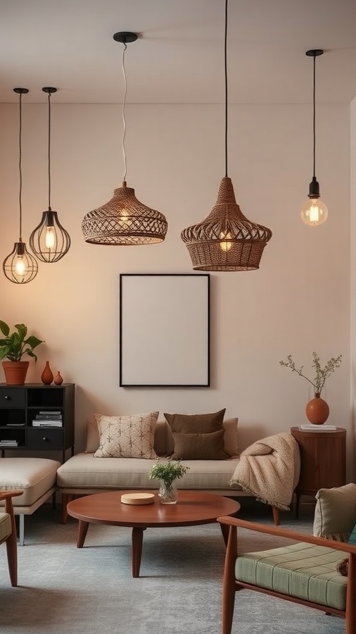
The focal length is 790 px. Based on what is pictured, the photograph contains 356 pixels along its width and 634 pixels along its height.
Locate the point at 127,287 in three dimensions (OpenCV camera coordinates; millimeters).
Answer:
(-446, -265, 7052)

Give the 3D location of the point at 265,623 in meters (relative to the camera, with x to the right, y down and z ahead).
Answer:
(0.45, 1.57, 4.04)

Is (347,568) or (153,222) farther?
(153,222)

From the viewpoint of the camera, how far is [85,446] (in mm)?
7087

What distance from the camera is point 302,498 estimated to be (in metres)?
6.90

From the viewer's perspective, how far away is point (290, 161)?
707 cm

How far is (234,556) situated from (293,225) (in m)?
3.84

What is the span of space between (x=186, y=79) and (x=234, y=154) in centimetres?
93

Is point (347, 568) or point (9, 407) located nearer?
point (347, 568)

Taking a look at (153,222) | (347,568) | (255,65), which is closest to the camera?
(347,568)

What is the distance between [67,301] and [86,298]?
172 millimetres

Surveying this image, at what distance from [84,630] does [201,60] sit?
407cm

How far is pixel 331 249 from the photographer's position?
703 centimetres

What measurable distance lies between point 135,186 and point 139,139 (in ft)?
1.36

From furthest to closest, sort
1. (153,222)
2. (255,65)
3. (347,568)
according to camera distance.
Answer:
(255,65), (153,222), (347,568)

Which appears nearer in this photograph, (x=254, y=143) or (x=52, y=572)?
(x=52, y=572)

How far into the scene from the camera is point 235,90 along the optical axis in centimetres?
671

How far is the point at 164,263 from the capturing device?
7065 mm

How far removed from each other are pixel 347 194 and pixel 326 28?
202cm

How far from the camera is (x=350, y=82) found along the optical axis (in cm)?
640

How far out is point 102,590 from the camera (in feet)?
15.0

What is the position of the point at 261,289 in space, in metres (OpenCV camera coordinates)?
(0.74, -0.24, 7.04)

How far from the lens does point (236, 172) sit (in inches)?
278
